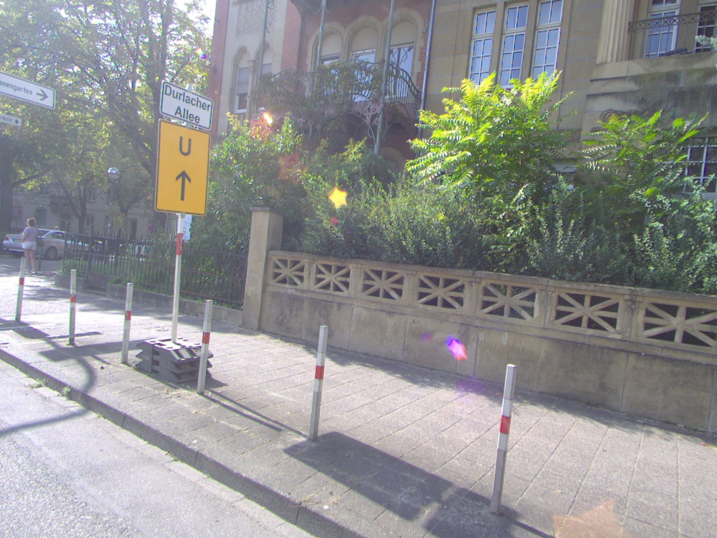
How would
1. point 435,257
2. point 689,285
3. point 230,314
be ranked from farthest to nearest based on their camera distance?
point 230,314 → point 435,257 → point 689,285

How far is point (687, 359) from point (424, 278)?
125 inches

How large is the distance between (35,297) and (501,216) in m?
9.39

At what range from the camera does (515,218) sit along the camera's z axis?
6.24m

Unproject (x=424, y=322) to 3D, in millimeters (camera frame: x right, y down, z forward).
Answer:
(931, 719, 6304)

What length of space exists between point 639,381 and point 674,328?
26.2 inches

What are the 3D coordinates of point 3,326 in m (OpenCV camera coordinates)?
(-5.11, 0.80, 6.77)

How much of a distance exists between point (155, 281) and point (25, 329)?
395 cm

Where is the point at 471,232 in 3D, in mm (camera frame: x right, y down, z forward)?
(1626, -496, 6483)

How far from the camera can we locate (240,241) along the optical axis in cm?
837

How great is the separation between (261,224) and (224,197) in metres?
1.50

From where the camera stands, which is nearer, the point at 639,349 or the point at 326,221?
the point at 639,349

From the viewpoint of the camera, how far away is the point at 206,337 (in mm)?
7104

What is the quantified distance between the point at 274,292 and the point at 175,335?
5.46ft

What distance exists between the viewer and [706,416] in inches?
179

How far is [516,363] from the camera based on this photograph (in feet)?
18.3

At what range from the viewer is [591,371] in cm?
515

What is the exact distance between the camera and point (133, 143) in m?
19.6

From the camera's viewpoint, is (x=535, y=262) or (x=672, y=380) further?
(x=535, y=262)

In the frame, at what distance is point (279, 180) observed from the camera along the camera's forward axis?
811 centimetres

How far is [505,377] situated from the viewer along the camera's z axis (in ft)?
18.5

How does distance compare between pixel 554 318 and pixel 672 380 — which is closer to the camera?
pixel 672 380

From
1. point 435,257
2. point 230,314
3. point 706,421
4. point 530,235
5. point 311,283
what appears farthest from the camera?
point 230,314
